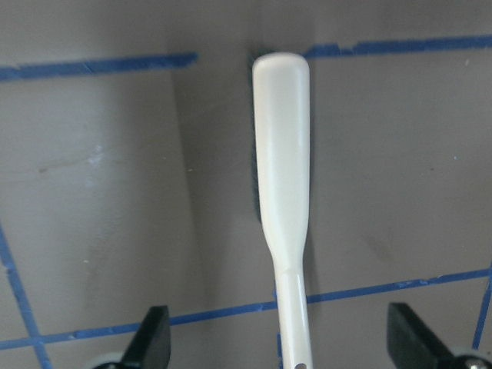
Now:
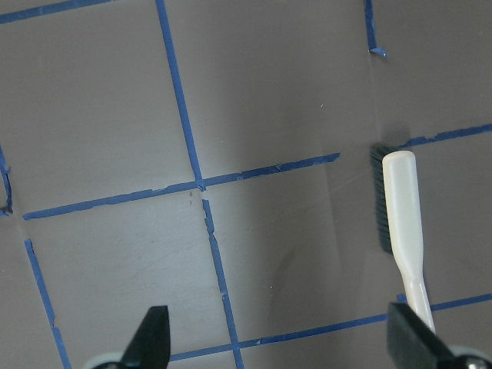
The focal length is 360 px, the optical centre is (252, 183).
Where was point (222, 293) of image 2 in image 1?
[6, 266]
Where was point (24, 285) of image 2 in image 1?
out of view
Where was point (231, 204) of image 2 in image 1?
[5, 125]
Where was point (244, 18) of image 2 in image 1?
out of view
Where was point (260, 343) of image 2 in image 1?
[74, 337]
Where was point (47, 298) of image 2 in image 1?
out of view
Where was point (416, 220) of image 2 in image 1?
[302, 177]
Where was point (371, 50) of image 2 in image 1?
out of view
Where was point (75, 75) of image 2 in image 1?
out of view
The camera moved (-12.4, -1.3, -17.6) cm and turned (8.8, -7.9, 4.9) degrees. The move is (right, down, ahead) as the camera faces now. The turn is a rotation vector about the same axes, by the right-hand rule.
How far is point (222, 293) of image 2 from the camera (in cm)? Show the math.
Same point in image 1: (6, 266)
Lens distortion: small
Corrected for the turn = (6, 266) rotated by (-8.8, 7.9, -4.9) degrees = (73, 336)
Parallax in x = 73 - 222 = -149 px
Pixels from centre = 73 - 252 = -179 px
Depth = (focal length * move right - pixels from centre * move ahead) / parallax = (360 * (-12.4) - (-179) * (-17.6)) / (-149) = (-4464 - 3150.4) / (-149) = -7614.4 / (-149) = 51.1 cm
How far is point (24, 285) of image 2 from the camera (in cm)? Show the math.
Same point in image 1: out of view, so can't triangulate
Depth by eye ~ 49.3 cm
